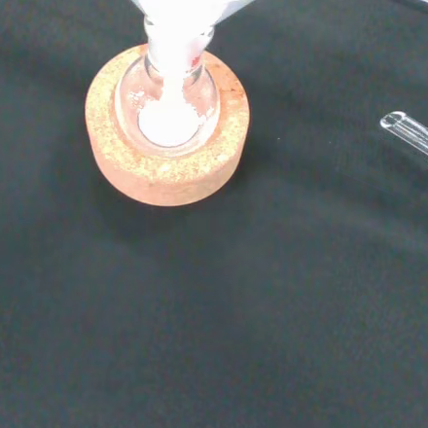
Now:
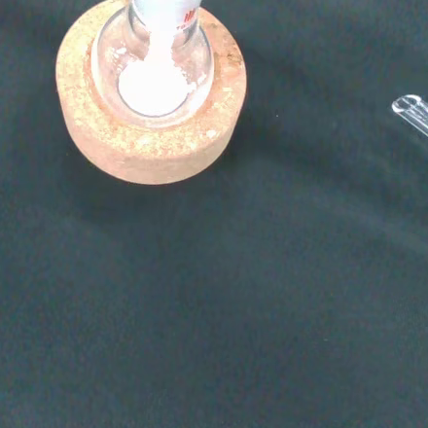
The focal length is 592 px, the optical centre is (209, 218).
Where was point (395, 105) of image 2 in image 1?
[383, 121]
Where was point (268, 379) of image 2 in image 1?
[287, 370]
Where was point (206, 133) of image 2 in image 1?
[217, 158]
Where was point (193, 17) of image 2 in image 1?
[199, 62]
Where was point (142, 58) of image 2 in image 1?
[158, 99]
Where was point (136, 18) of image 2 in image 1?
[151, 66]
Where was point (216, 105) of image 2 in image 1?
[224, 133]
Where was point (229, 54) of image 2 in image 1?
[232, 89]
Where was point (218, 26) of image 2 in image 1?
[221, 66]
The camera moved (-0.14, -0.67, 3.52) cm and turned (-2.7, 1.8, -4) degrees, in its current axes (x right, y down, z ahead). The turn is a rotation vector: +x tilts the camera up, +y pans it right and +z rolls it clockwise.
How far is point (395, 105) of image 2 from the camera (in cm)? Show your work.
Match in image 1: (383, 121)
Lens distortion: small
Corrected for the turn = (383, 121) rotated by (2.7, -1.8, 4) degrees = (372, 105)
Parallax in x = 372 - 395 = -23 px
Pixels from centre = 372 - 209 = 163 px
Depth = (focal length * move right - pixels from centre * move ahead) / parallax = (592 * (-0.14) - 163 * 3.52) / (-23) = (-82.88 - 573.76) / (-23) = -656.64 / (-23) = 28.5 cm
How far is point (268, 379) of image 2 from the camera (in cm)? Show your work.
Match in image 1: (287, 370)
Lens distortion: small
Corrected for the turn = (287, 370) rotated by (2.7, -1.8, 4) degrees = (258, 344)
Parallax in y = 344 - 379 = -35 px
Pixels from centre = 344 - 218 = 126 px
Depth = (focal length * move down - pixels from centre * move ahead) / parallax = (592 * (-0.67) - 126 * 3.52) / (-35) = (-396.64 - 443.52) / (-35) = -840.16 / (-35) = 24.0 cm
